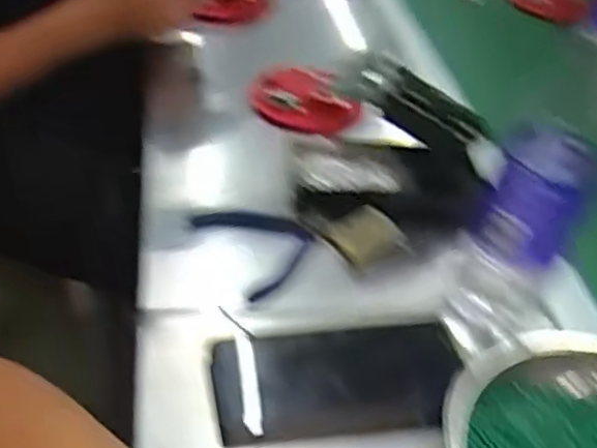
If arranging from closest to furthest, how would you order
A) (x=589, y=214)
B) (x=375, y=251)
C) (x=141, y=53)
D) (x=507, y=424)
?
(x=507, y=424) < (x=589, y=214) < (x=375, y=251) < (x=141, y=53)

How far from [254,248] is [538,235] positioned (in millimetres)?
215

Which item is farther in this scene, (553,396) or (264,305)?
(264,305)

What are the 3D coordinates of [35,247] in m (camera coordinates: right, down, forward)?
(-0.396, 0.035, 0.990)

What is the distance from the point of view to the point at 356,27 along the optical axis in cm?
124.5

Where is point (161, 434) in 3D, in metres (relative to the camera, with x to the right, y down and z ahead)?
(-0.082, 0.127, 0.397)

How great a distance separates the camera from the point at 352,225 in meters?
0.55

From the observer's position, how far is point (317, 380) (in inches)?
16.91

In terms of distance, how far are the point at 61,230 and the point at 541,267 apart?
0.71 m

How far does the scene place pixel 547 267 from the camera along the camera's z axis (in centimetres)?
47.9

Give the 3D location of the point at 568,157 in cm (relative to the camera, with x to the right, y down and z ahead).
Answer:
(16.6, -4.0, 44.9)

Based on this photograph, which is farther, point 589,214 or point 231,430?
point 589,214

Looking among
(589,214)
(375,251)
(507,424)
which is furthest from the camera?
(375,251)

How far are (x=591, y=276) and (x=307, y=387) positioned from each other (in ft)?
0.69

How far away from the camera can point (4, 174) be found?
940 mm

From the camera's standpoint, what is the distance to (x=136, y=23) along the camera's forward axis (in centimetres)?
88.7

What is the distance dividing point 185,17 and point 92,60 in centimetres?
14.2

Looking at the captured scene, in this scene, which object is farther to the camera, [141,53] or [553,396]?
[141,53]

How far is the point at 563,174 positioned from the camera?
0.44 m

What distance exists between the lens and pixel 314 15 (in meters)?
1.17

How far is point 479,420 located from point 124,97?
2.013 ft

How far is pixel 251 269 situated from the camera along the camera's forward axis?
558 millimetres

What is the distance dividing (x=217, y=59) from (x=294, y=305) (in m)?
0.83
